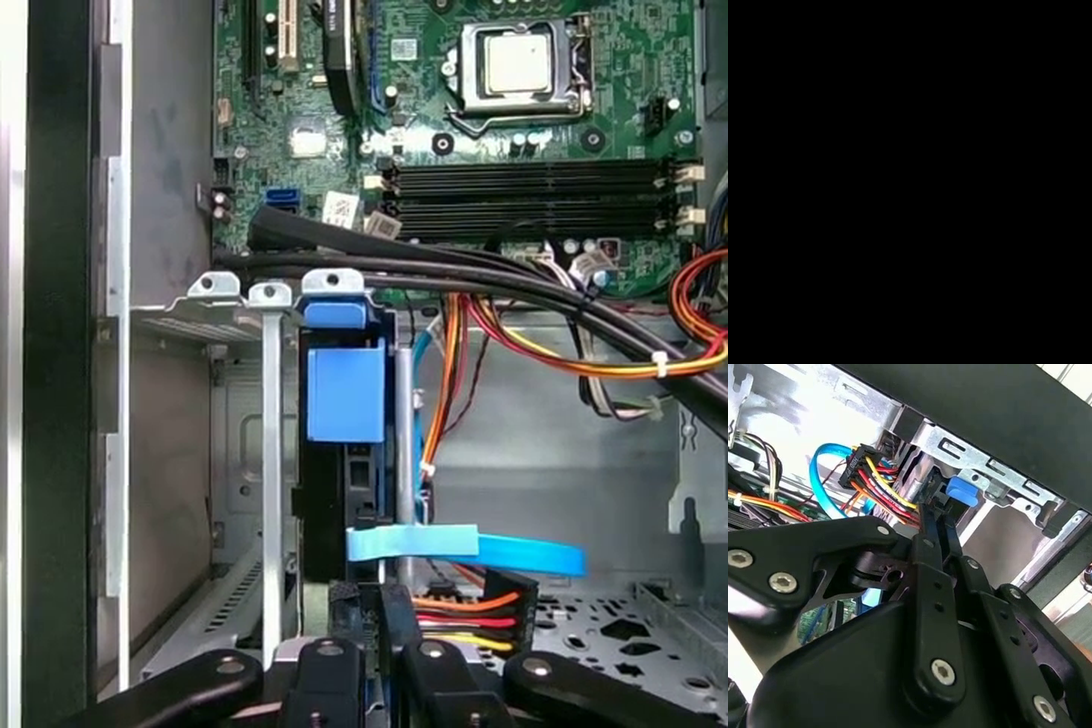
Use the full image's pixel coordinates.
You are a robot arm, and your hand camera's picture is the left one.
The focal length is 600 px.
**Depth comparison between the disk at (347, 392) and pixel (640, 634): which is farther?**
Pixel (640, 634) is the more distant one.

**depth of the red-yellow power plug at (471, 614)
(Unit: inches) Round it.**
The camera is 7 inches from the red-yellow power plug at (471, 614).

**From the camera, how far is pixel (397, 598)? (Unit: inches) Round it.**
I'd say 6 inches.

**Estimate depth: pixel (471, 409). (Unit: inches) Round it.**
I'd estimate 13 inches.

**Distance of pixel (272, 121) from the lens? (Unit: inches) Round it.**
I'd say 12 inches.

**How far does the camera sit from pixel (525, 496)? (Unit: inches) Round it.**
I'd estimate 13 inches.

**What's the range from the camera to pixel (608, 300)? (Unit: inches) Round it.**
It's about 12 inches away.

